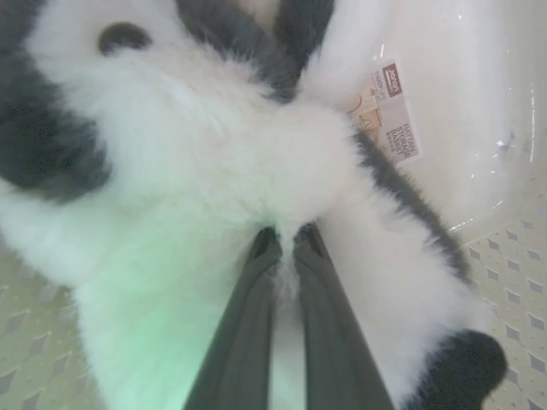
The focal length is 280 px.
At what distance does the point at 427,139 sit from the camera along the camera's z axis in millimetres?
158

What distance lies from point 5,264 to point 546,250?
0.832 ft

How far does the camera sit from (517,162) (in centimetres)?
15.3

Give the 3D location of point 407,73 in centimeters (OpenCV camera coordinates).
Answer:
(7.3, -7.2, 14.5)

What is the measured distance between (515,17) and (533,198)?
0.330ft

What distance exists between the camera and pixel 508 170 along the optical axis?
156mm

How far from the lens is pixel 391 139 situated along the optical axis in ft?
0.527

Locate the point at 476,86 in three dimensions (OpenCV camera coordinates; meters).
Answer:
(0.111, -0.065, 0.142)

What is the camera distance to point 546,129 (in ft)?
0.449

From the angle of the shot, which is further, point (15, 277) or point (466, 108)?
point (466, 108)

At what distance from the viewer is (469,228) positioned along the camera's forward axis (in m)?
0.171

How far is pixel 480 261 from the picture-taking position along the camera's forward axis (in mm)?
161

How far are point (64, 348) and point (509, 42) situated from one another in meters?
0.253

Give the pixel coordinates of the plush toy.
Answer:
[188, 142]

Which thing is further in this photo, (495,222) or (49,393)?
(495,222)

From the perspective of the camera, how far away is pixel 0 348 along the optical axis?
10.2cm

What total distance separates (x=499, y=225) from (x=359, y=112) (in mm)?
115
